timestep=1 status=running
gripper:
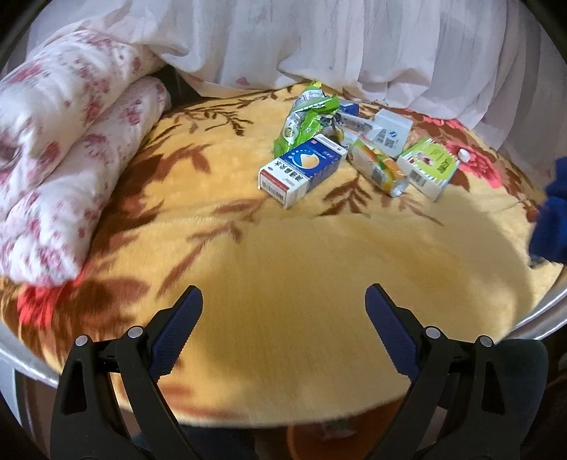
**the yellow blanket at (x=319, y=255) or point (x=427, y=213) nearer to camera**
The yellow blanket at (x=319, y=255).

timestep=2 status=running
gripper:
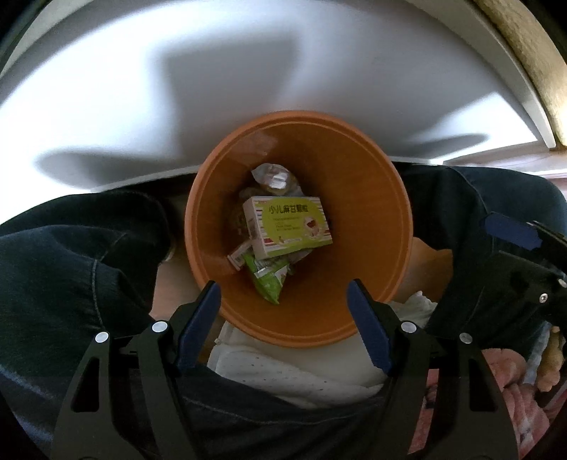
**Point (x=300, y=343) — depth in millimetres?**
About 194 millimeters.

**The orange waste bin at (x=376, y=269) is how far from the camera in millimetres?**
About 258 millimeters.

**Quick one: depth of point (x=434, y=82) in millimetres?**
About 126 millimeters.

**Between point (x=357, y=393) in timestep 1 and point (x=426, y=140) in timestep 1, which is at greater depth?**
Point (x=426, y=140) in timestep 1.

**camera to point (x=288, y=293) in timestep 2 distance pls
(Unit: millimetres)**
About 312 millimeters.

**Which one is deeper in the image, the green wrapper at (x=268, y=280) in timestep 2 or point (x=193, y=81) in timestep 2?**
The green wrapper at (x=268, y=280) in timestep 2.

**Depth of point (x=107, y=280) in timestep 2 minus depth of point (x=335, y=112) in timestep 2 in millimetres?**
About -93 millimeters.

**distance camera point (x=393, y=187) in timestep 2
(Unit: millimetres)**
About 226 millimeters.

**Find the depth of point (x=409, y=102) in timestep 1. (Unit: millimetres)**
About 477 millimeters.

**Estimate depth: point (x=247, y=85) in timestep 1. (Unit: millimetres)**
About 464 millimeters.

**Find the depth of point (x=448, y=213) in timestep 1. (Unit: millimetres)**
About 244 millimeters.

